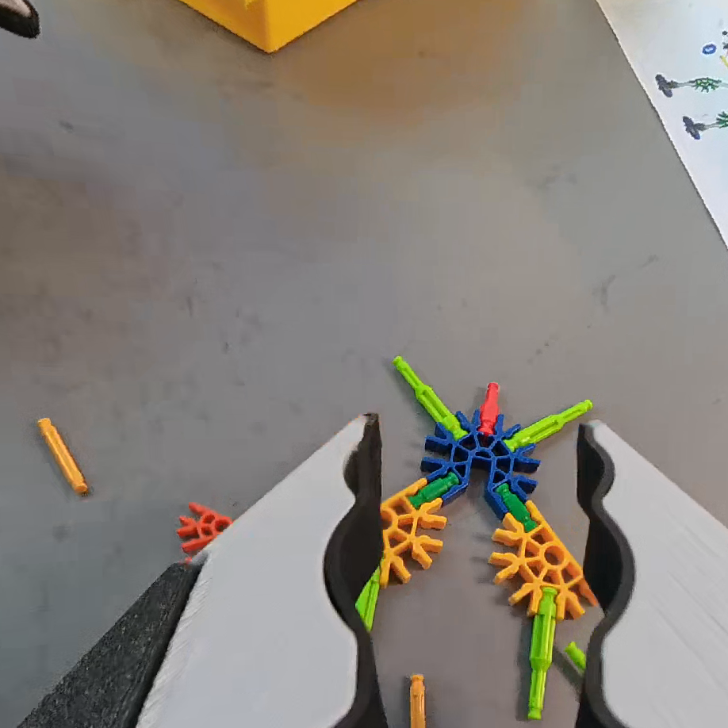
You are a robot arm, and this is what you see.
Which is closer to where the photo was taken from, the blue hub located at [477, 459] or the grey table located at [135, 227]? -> the blue hub
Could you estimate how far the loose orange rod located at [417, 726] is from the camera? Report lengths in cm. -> 15.4 cm
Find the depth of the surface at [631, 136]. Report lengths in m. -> 0.321 m
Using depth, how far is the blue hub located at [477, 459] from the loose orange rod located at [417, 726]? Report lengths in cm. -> 8.4 cm
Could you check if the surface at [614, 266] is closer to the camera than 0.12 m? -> no
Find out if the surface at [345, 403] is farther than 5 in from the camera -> yes
